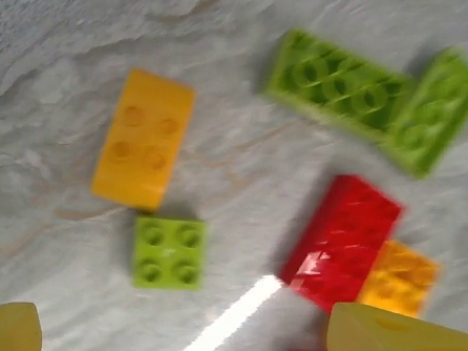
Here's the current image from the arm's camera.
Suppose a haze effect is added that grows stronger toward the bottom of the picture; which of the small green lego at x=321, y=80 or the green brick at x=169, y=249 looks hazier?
The green brick
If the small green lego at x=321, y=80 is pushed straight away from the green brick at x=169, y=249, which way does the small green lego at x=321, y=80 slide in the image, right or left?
Right
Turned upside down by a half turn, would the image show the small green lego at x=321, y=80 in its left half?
Yes
